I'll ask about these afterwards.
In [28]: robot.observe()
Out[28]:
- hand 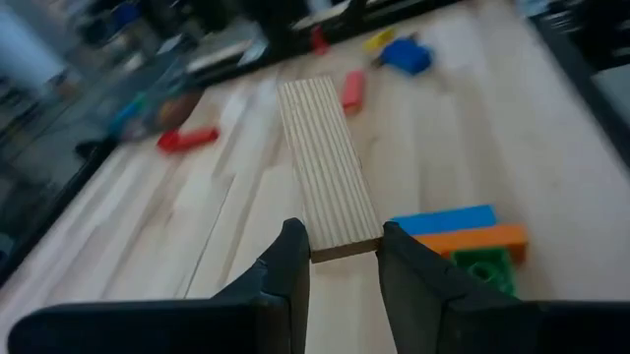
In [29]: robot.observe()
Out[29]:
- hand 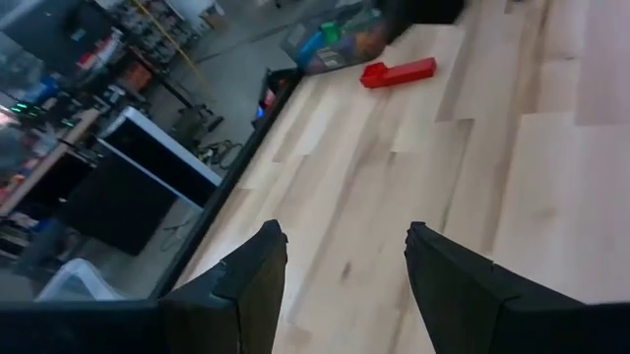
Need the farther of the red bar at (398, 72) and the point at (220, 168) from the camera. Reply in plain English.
Farther: the point at (220, 168)
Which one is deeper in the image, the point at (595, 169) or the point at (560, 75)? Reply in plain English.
My answer is the point at (560, 75).
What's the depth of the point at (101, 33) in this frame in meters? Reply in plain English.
Maybe 2.604 meters.
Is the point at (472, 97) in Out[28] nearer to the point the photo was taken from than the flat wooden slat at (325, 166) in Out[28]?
no
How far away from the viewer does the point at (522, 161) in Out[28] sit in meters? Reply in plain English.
Maybe 0.257 meters.
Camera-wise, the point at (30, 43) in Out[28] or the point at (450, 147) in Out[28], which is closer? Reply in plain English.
the point at (450, 147) in Out[28]
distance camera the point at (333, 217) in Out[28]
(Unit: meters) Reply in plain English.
Approximately 0.101 meters.
